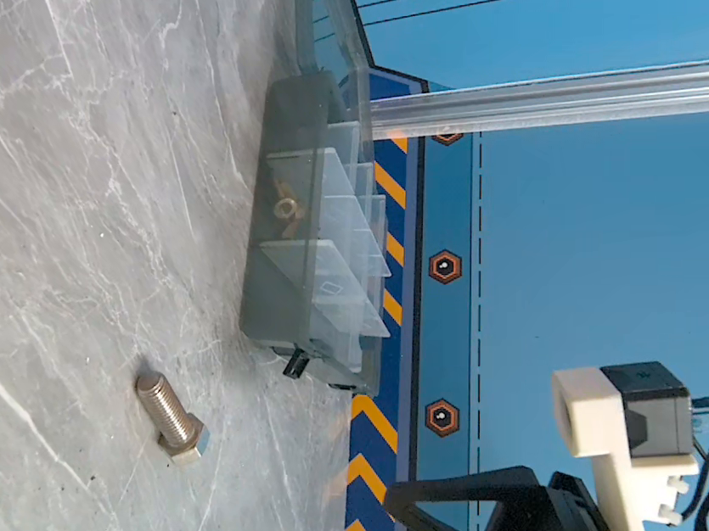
the spot at pixel (x=379, y=47) → the spot at pixel (x=593, y=33) length (inches): 10
spatial distance the spot at pixel (x=504, y=55) to the spot at pixel (x=193, y=113) (inches): 23
the spot at pixel (x=565, y=338) camera depth (inches): 33
the spot at pixel (x=593, y=33) vs the spot at pixel (x=193, y=113) nearer: spot at pixel (x=193, y=113)
